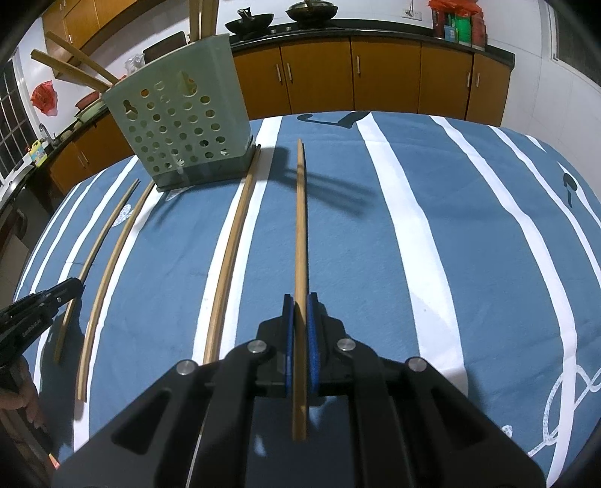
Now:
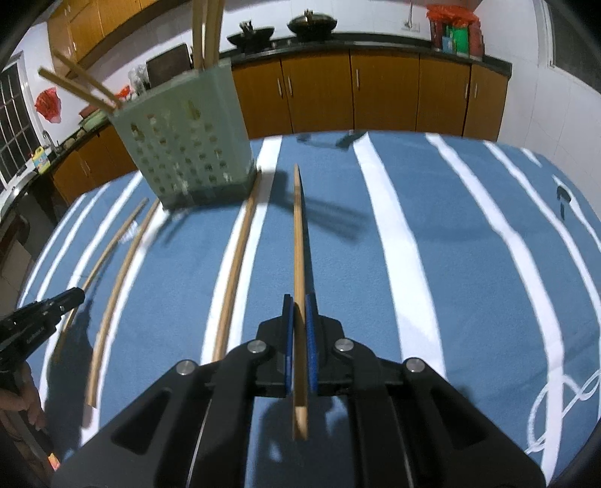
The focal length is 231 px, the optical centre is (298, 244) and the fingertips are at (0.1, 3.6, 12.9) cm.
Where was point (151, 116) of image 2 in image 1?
[144, 90]
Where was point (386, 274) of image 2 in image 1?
[397, 252]
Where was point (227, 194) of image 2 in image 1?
[224, 172]
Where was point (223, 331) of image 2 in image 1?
[217, 314]
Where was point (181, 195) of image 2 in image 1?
[176, 173]
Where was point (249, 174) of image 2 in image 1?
[248, 151]
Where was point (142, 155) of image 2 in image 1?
[135, 133]
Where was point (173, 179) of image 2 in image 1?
[168, 157]
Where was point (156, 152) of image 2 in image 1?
[150, 129]
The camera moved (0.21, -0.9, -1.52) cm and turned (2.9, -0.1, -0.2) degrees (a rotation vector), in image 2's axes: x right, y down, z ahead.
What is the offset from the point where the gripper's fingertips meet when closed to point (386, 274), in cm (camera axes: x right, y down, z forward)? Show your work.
Same point in image 1: (397, 252)
Lens distortion: small
Without the rotation = (397, 252) rotated by (-2.9, 0.1, 0.2) degrees = (398, 264)
Parallax in x = 398 − 386 = 12 px
Pixels from centre = 398 − 298 = 100 px
Depth = (focal length × move right − pixels from centre × move ahead) / parallax = (231 × 0.21 − 100 × (-1.52)) / 12 = (48.51 − (-152)) / 12 = 200.51 / 12 = 16.7 cm
Right of the camera ≈ 6.7 cm
Down from the camera ≈ 2.3 cm
From the fingertips = (right, down, depth) − fingertips = (6.7, 2.3, 16.7) − (0.1, 3.6, 12.9) = (6.6, -1.3, 3.8) cm
Is that point where the fingertips would close? no
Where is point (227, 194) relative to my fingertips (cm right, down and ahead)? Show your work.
Same point in image 1: (224, 172)
Lens distortion: too large to triangulate
Depth by eye ≈ 23.8 cm
Right of the camera ≈ -7.7 cm
Down from the camera ≈ -5.4 cm
From the fingertips = (right, down, depth) − fingertips = (-7.7, -5.4, 23.8) − (0.1, 3.6, 12.9) = (-7.8, -9.0, 10.9) cm
Is that point where the fingertips would close? no
